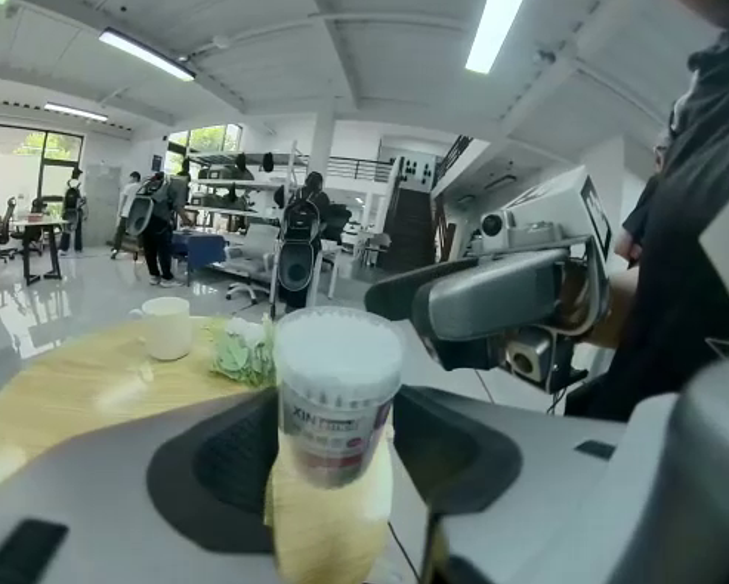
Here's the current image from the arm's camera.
depth at the spot at (502, 147): 2.7 m
farther one between the spot at (224, 367) and the spot at (502, 138): the spot at (502, 138)
the spot at (144, 272) range from camera: 2.3 m
proximity winner the spot at (142, 293) vs the spot at (241, 209): the spot at (142, 293)
real distance the spot at (224, 367) to the spot at (144, 272): 3.5 m
depth reading for the spot at (195, 203): 2.9 m
3D dist the spot at (241, 209) to the spot at (195, 203): 1.0 m
